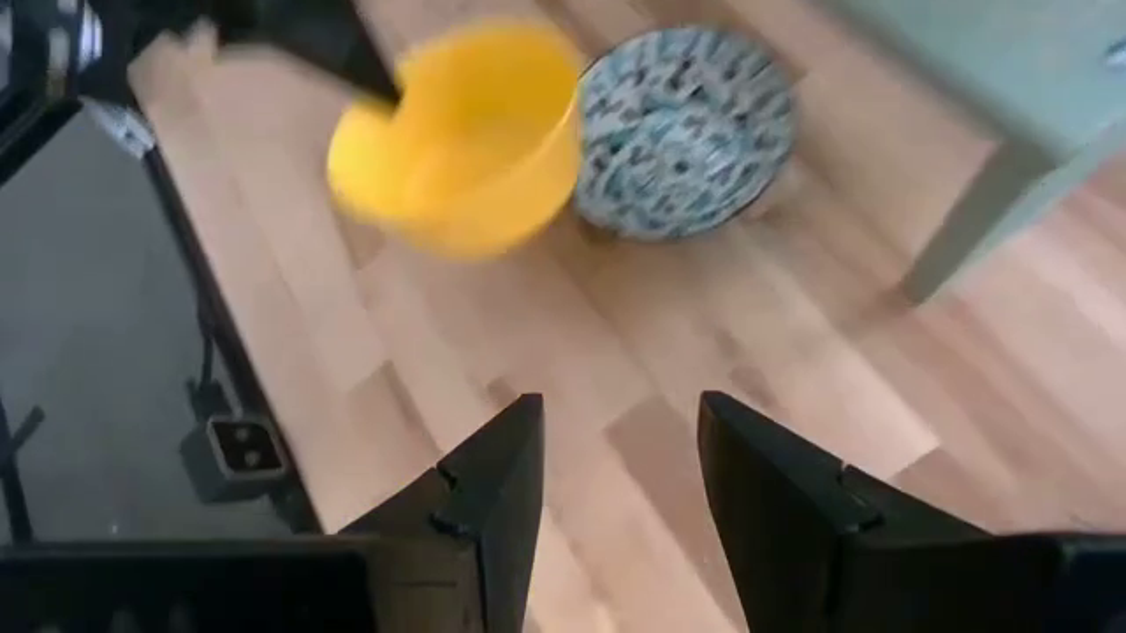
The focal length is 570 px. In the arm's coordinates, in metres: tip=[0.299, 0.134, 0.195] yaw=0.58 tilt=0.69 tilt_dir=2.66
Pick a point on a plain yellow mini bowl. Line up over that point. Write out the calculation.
Plain yellow mini bowl: at (461, 143)
Going straight down, the gripper lands at: (743, 438)
Error right in the picture ≈ -0.123 m
Error up in the picture ≈ 0.150 m
Picture right, in the arm's axes = (cos(yaw), sin(yaw)) = (cos(0.58), sin(0.58)) = (0.836, 0.548)
Picture up, in the arm's axes = (-sin(yaw), cos(yaw)) = (-0.548, 0.836)
Move = error right * picture right + error up * picture up = -0.123 * (0.836, 0.548) + 0.150 * (-0.548, 0.836) = (-0.185, 0.058) m
Goal = tip + move = (0.299, 0.134) + (-0.185, 0.058) = (0.114, 0.192) m
Distance to move = sqrt((-0.185)^2 + 0.058^2) = 0.194 m
Lined up to begin with (within 0.02 m)? 0.194 >= 0.02, so no
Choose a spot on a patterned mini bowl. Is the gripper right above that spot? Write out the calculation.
Patterned mini bowl: at (683, 127)
Going straight down, the gripper lands at: (743, 438)
Error right in the picture ≈ -0.020 m
Error up in the picture ≈ 0.176 m
Picture right, in the arm's axes = (cos(yaw), sin(yaw)) = (cos(0.58), sin(0.58)) = (0.836, 0.548)
Picture up, in the arm's axes = (-sin(yaw), cos(yaw)) = (-0.548, 0.836)
Move = error right * picture right + error up * picture up = -0.020 * (0.836, 0.548) + 0.176 * (-0.548, 0.836) = (-0.113, 0.136) m
Goal = tip + move = (0.299, 0.134) + (-0.113, 0.136) = (0.186, 0.270) m
Distance to move = sqrt((-0.113)^2 + 0.136^2) = 0.177 m
Lined up (within 0.02 m)? 0.177 >= 0.02, so no
